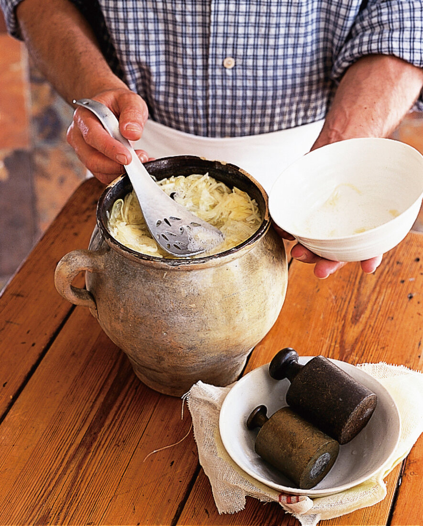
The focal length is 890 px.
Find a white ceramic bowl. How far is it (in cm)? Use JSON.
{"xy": [348, 455], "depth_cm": 104.8}
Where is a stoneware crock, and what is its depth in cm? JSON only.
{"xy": [180, 292], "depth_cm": 102.3}
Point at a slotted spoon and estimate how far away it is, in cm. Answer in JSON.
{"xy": [158, 202], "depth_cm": 111.8}
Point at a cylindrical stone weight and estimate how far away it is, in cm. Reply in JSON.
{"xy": [324, 395], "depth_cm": 103.0}
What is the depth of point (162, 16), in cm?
140.7
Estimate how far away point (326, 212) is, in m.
1.168
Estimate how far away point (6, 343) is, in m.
1.223
